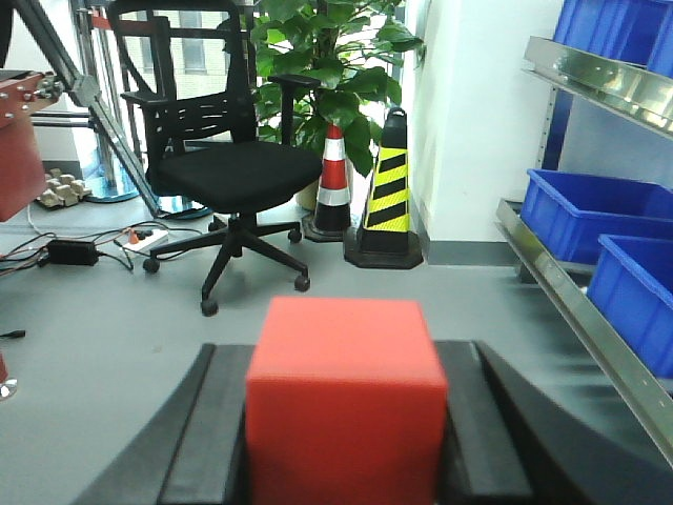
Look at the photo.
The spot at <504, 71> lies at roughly 1.8 m from the camera.
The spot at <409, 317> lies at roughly 0.1 m from the camera.
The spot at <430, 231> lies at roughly 2.1 m from the camera.
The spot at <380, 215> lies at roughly 2.1 m from the camera.
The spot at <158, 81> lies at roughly 2.0 m from the camera.
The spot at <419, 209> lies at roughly 2.3 m from the camera.
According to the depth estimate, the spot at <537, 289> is 2.0 m from the camera.
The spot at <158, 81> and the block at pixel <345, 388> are 2.1 m apart.
